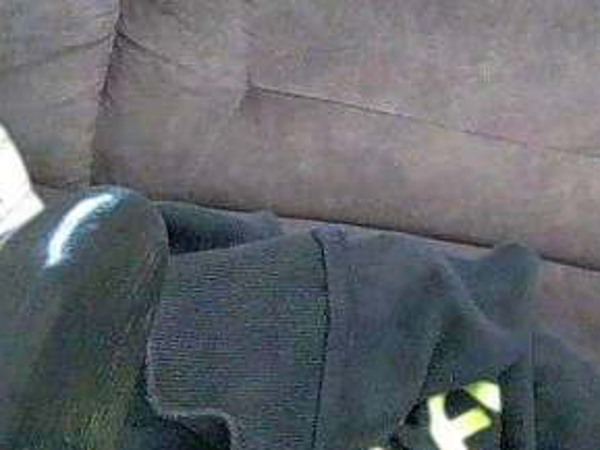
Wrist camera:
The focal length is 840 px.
What is the depth value of the point at (509, 19) (centimetres)? Digits only.
89.8
What is the depth value of the point at (551, 399) (centimetres)? Digits only.
27.4
What is the depth value of the point at (422, 73) (centimetres)? Digits only.
88.8
What is the depth value of the point at (219, 57) (centimetres)? Digits only.
89.1
What is the depth value of the point at (333, 260) (centimetres)? Digits only.
28.2
What is the depth value of the point at (96, 231) (centimetres)? Digits only.
8.3
I want to know how far the point at (345, 409) is from the camera. Measure in centimetres. Digits only.
25.5
